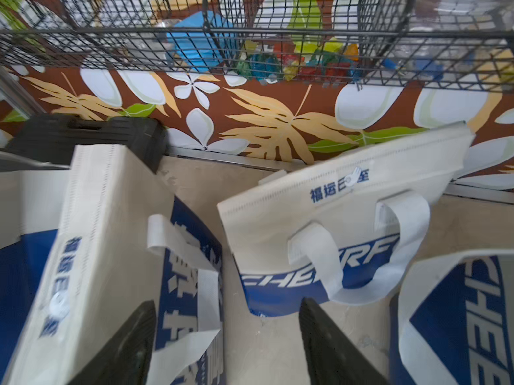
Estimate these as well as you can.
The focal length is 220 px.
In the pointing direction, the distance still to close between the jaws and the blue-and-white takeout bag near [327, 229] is 8.4 centimeters.
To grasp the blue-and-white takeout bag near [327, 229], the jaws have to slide right.
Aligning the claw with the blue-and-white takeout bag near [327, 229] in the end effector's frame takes 8.1 centimeters right and 2.1 centimeters down.
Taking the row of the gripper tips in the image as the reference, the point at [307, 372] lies below it.
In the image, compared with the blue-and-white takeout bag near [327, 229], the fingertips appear lower.
